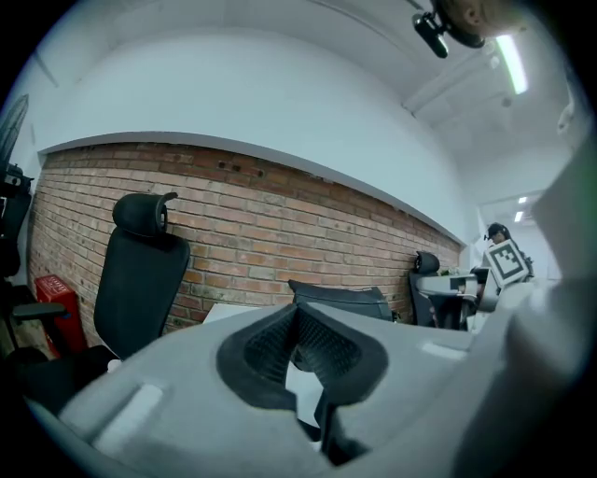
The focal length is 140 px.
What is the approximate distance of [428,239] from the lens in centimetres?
108.8

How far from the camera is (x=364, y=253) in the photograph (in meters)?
0.792

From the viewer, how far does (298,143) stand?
0.552 m

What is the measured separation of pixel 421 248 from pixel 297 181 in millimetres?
1222

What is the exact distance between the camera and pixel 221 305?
0.516 metres

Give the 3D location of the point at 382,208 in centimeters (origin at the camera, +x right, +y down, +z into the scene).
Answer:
(58.4, -19.2, 87.4)

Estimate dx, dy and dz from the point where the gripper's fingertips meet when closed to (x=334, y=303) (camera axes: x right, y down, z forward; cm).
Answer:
(8.5, 11.8, 22.2)

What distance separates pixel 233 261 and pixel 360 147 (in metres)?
0.879

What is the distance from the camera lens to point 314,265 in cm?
68.6

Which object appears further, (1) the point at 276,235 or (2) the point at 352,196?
(2) the point at 352,196

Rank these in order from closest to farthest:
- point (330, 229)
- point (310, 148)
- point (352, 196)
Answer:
point (310, 148), point (330, 229), point (352, 196)

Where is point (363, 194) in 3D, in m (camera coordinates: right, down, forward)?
(0.413, -0.265, 0.824)

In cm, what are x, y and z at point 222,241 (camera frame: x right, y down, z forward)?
(-32.3, 2.1, 56.0)

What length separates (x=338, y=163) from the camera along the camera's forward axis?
2.001ft

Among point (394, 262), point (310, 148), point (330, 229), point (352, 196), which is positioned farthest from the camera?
point (394, 262)

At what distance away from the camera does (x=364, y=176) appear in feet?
2.157

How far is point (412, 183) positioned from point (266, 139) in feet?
3.335

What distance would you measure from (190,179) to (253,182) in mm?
295

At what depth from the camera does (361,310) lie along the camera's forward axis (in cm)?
33.4

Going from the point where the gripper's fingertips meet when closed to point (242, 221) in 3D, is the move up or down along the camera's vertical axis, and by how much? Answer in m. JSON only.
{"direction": "up", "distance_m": 0.118}

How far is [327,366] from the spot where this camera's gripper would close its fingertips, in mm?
52

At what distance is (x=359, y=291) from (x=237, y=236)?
516 mm

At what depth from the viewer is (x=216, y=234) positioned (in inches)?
21.85

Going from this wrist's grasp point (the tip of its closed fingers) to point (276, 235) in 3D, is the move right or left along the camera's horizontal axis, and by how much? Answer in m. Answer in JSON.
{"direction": "left", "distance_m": 0.106}

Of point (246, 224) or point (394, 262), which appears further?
point (394, 262)

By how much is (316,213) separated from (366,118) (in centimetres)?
76.7
